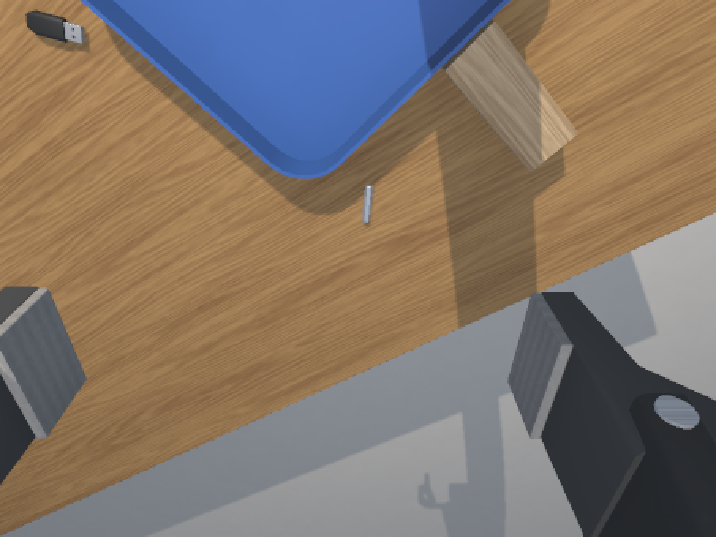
How much further from the camera does the surface at (275, 501) appear to be than the surface at (708, 63), in mm?
Answer: 1510 mm
How much further from the camera does the surface at (94, 202) appear to be than the block near (509, 97), in mm?
Answer: 86 mm
How much further from the camera does the surface at (206, 196) appear to be than the USB stick near (54, 27), in mm?
Answer: 85 mm
How far does the camera sit from the surface at (256, 128), in mm?
Answer: 386 mm
From this vantage point, how far off is the surface at (124, 100), in mm?
Answer: 376 mm
what is distance of the surface at (552, 86) to the camera
(Unit: mm)
Answer: 372 mm
